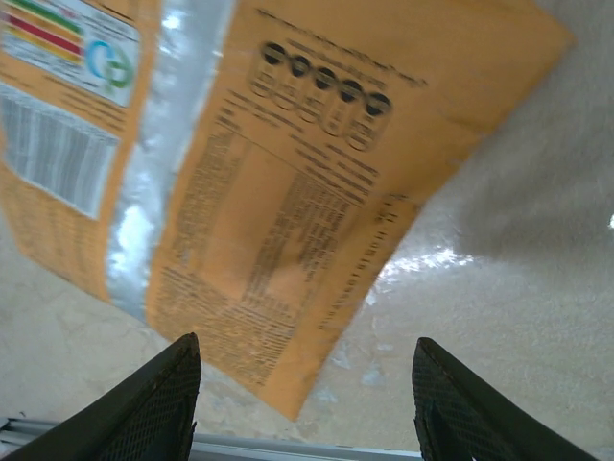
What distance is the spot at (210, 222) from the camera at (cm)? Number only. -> 10.9
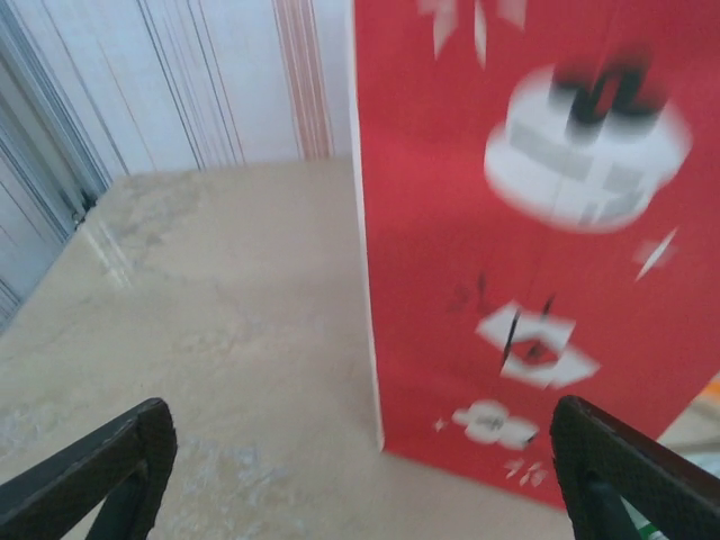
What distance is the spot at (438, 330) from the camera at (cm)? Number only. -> 16.1
